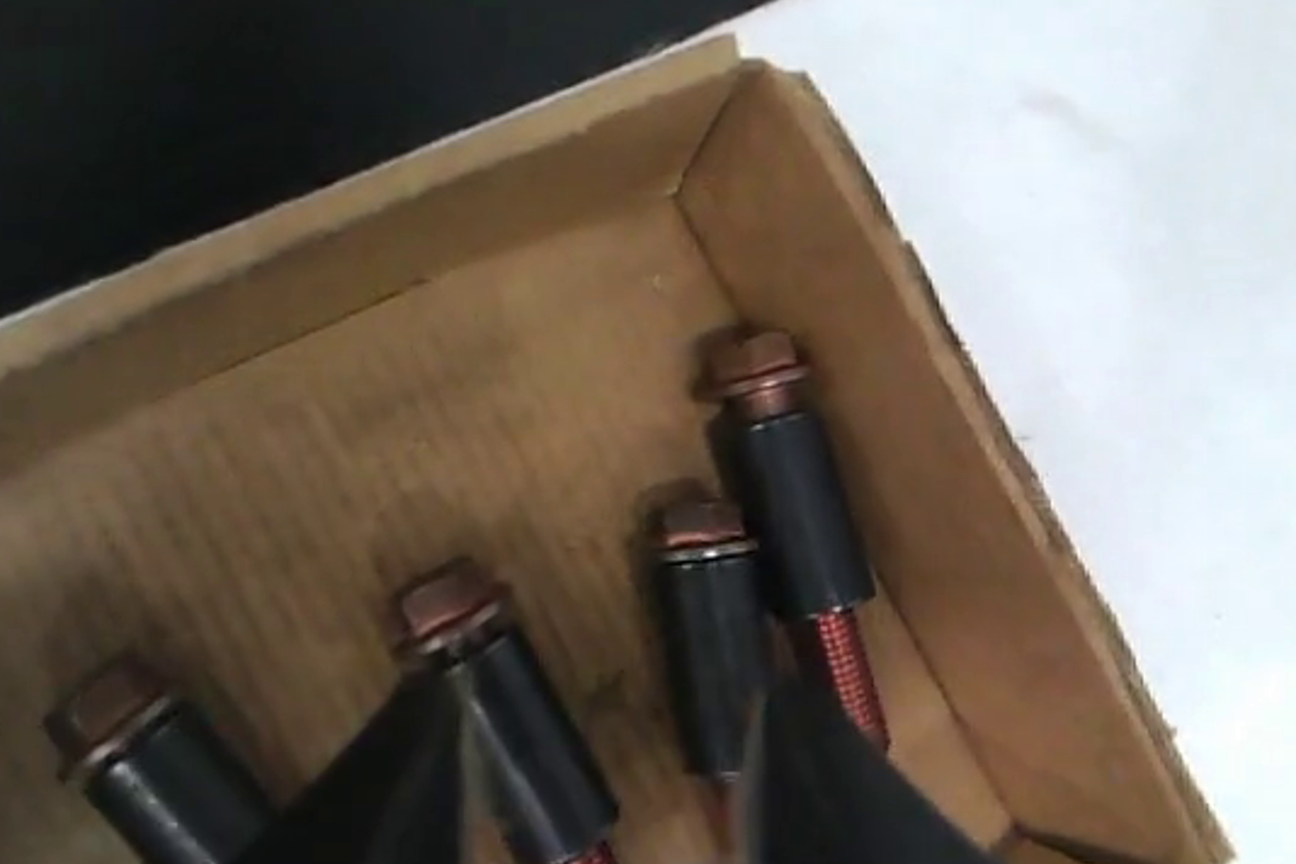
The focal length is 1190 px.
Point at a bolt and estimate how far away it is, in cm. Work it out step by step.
Location: (549, 794)
Edges: (495, 813), (592, 762)
Size in the image = sqrt((592 - 495)**2 + (813 - 762)**2) = 110 px
Physical size ~ 1.6 cm
Distance = focal length * physical size / size in the image = 1190 * 1.6 / 110 = 17.3 cm
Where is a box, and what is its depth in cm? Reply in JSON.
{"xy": [192, 462], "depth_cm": 18.2}
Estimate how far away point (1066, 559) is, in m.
0.179
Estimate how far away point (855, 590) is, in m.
0.190
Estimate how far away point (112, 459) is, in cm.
17.9
